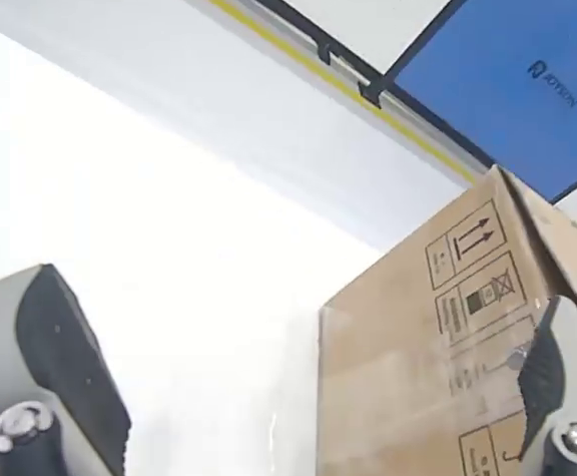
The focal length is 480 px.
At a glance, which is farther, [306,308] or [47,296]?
[306,308]

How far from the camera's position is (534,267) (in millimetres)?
206

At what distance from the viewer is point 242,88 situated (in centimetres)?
177.7

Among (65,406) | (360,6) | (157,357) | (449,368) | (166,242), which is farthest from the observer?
(360,6)

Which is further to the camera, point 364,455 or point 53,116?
point 53,116

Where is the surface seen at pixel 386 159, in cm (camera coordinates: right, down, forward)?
(44.3, -35.1, 217.8)

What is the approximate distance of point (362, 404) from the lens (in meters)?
0.258

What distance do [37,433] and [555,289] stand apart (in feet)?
0.650

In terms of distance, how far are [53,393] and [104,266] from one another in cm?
19.9

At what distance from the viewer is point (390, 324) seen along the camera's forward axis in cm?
27.1

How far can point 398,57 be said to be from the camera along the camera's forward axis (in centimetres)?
234.9

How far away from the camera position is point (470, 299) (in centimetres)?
22.9

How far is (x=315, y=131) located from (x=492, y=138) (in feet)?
4.149

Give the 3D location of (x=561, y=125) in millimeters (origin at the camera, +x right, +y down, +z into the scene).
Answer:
(1496, -618, 2593)

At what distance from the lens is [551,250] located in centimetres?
21.5

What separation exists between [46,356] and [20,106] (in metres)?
0.266

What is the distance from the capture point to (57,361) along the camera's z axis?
0.093 meters

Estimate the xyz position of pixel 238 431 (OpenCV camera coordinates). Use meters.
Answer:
(-0.027, 0.107, 0.257)

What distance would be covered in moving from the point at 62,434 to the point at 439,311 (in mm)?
202

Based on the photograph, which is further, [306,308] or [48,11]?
[48,11]

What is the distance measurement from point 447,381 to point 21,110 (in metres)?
0.293

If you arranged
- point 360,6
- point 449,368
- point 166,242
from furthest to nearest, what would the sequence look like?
point 360,6, point 166,242, point 449,368

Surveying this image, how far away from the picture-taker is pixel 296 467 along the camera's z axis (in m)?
0.263
